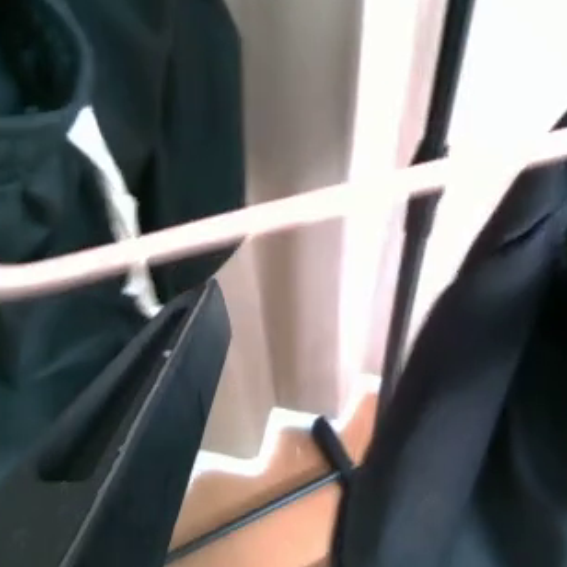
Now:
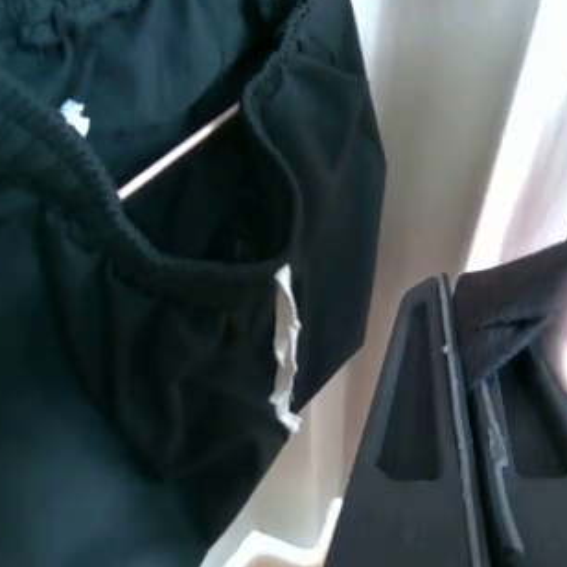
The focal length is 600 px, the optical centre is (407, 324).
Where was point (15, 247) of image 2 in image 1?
out of view
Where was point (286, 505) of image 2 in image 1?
[221, 420]
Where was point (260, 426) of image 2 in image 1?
[124, 319]
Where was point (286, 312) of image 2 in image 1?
[111, 186]
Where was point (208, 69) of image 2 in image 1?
out of view
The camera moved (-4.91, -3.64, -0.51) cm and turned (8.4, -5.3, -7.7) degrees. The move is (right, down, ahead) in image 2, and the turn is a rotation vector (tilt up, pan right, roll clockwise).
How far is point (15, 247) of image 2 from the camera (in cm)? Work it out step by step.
Match in image 1: out of view, so can't triangulate
Depth by eye ≈ 21.8 cm
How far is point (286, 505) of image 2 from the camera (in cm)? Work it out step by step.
Match in image 1: (221, 420)
Lens distortion: small
Corrected for the turn = (221, 420) rotated by (-8.4, 5.3, 7.7) degrees = (258, 486)
Shift in x = 258 - 286 = -28 px
Pixels from centre = 258 - 407 = -149 px
Depth = (focal length · move right - pixels from centre · move ahead) / shift = (600 · (-4.91) - (-149) · (-0.51)) / (-28) = (-2946 - 75.99) / (-28) = -3021.99 / (-28) = 107.9 cm
